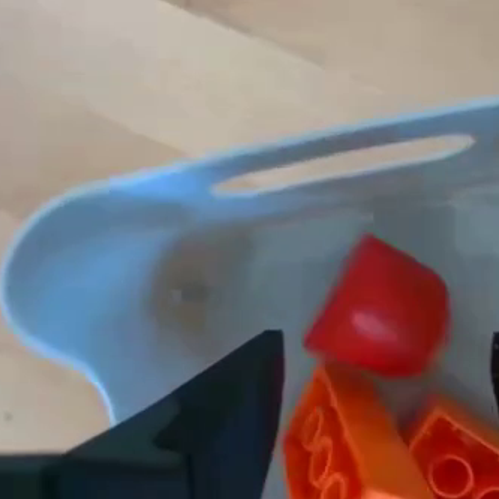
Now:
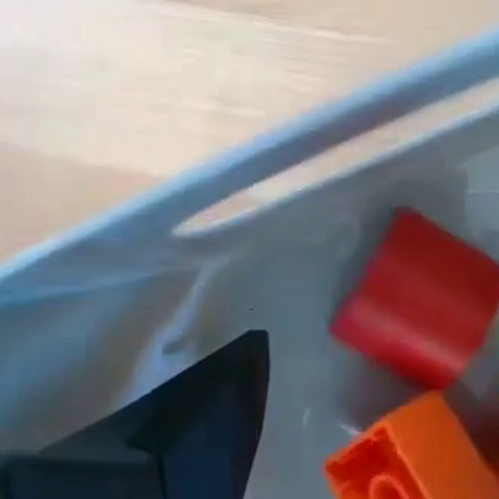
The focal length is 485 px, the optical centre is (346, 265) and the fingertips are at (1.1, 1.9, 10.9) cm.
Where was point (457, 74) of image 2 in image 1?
[411, 128]
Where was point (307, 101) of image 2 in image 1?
[313, 119]
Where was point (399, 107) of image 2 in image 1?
[370, 140]
